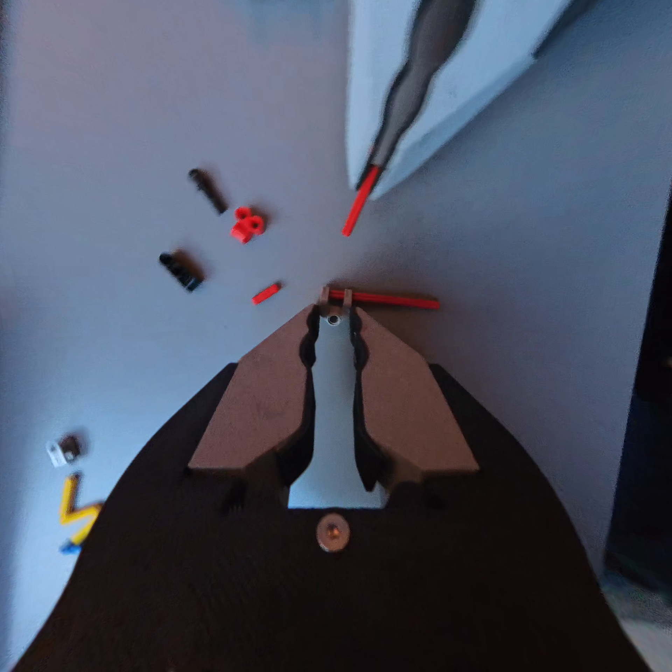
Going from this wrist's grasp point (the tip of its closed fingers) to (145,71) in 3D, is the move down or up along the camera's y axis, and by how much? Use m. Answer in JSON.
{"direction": "up", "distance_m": 0.126}

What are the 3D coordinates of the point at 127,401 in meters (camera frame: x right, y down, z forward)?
(-0.119, 0.037, 0.161)

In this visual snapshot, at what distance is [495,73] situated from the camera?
9.0 centimetres

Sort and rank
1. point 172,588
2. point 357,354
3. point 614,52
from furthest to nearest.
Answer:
point 614,52, point 357,354, point 172,588

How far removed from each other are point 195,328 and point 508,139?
0.196m

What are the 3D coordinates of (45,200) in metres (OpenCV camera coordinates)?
(-0.160, -0.075, 0.155)

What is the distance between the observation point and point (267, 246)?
0.507 feet

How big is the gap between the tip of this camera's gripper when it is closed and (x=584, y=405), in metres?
0.146

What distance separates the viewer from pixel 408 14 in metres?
0.086

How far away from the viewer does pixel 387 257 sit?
15.3 cm

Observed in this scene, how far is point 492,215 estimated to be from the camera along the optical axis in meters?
0.151

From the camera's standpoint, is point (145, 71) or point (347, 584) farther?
point (145, 71)

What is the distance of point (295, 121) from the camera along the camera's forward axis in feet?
0.493

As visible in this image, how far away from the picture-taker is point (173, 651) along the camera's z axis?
0.038 metres

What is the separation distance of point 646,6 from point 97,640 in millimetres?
300

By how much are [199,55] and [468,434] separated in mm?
218

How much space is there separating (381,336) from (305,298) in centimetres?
6.2

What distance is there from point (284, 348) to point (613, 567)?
36.6cm

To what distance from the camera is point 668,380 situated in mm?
164

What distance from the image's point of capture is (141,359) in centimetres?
15.9

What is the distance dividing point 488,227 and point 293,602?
17.1cm

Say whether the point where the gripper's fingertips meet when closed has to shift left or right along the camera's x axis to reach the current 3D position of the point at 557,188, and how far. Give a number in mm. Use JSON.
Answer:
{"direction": "right", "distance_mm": 117}

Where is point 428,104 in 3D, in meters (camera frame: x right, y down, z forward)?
(0.032, -0.080, 0.098)

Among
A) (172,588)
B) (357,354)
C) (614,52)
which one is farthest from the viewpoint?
(614,52)

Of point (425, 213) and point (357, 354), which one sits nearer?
point (357, 354)

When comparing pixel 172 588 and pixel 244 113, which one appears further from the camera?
pixel 244 113

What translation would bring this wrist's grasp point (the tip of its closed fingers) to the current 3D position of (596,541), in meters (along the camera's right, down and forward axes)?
(0.146, 0.130, 0.005)
